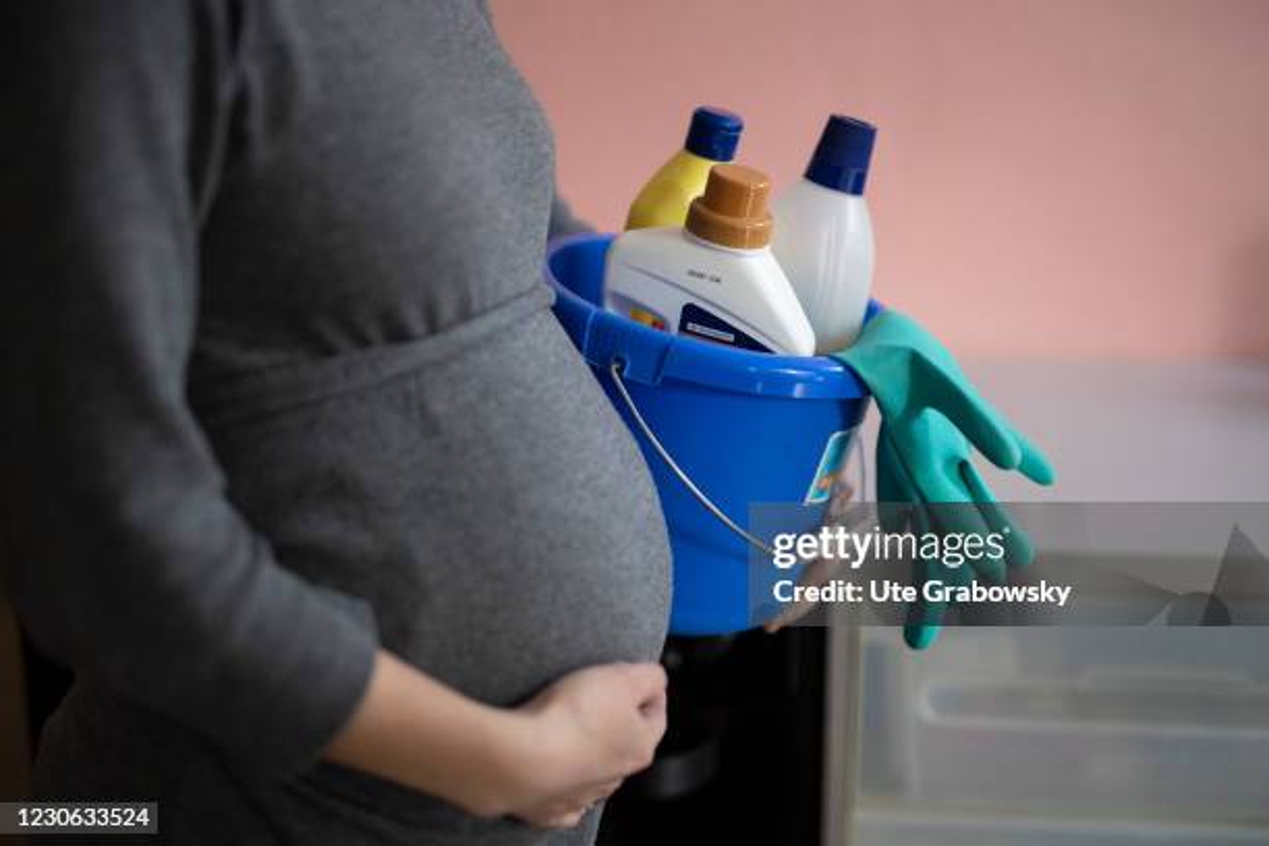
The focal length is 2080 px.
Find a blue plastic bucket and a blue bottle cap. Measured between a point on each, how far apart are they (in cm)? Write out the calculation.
Blue plastic bucket: at (708, 430), depth: about 136.4 cm
Blue bottle cap: at (842, 154), depth: about 143.7 cm
Offset across the image: about 21.3 cm
Depth offset = 143.7 - 136.4 = 7.3 cm
Total distance = sqrt(offset across the image^2 + depth offset^2) = sqrt(21.3^2 + 7.3^2) = 22.5 cm
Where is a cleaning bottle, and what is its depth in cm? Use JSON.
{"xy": [830, 233], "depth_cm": 143.8}
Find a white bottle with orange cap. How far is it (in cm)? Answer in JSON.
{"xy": [712, 272], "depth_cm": 137.4}
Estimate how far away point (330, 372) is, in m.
1.102
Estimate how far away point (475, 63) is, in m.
1.163
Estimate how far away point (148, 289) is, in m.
0.997
